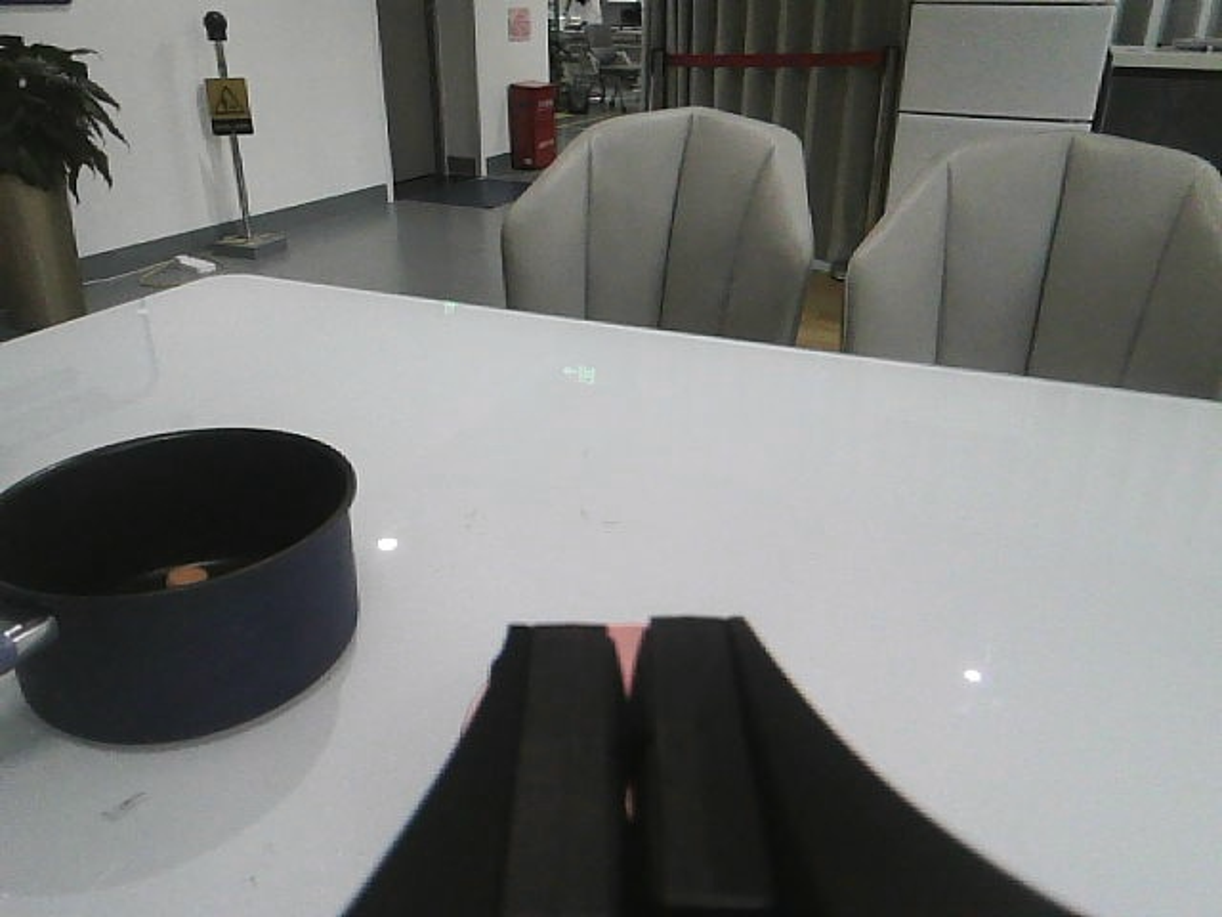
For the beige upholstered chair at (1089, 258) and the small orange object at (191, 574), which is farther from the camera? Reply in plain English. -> That's the beige upholstered chair.
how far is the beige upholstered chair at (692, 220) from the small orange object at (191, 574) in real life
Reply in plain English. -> About 104.7cm.
